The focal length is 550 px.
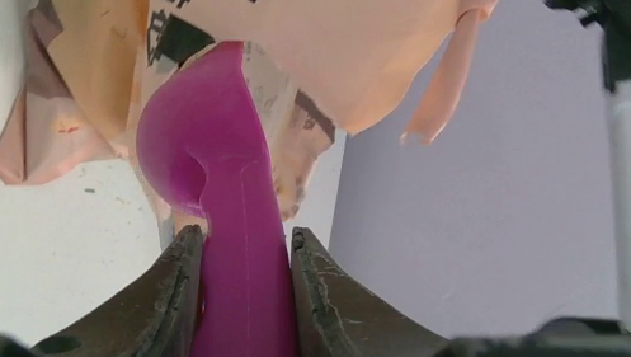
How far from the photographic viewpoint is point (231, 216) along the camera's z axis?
4.84 inches

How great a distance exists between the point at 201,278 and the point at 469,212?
28.18 inches

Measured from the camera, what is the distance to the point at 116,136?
0.33 meters

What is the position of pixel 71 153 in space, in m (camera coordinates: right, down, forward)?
(-0.151, -0.016, 0.322)

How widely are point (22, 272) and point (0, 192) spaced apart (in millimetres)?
56

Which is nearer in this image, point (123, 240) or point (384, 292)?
point (123, 240)

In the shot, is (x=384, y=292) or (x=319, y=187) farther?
(x=384, y=292)

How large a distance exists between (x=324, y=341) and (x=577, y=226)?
2.423 feet

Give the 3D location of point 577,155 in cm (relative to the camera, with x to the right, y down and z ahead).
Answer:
(33.4, -3.0, 74.3)

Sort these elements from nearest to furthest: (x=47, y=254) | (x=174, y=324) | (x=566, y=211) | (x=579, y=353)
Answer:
(x=579, y=353), (x=174, y=324), (x=47, y=254), (x=566, y=211)

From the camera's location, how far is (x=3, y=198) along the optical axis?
0.31 meters

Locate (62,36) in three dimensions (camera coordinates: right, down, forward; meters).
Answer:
(-0.143, -0.081, 0.293)

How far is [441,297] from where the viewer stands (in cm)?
79.4

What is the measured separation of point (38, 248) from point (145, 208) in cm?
10.4

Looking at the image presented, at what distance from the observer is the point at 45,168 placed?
0.32 metres

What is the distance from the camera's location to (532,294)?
0.75 metres

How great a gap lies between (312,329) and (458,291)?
0.74 meters

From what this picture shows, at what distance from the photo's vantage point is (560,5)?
0.42 metres

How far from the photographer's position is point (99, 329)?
3.02 inches

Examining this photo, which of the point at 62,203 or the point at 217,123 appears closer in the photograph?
the point at 217,123

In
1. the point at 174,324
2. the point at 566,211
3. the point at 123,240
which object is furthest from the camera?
the point at 566,211

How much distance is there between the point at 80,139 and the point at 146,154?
0.657ft

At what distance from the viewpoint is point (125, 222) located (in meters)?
0.41
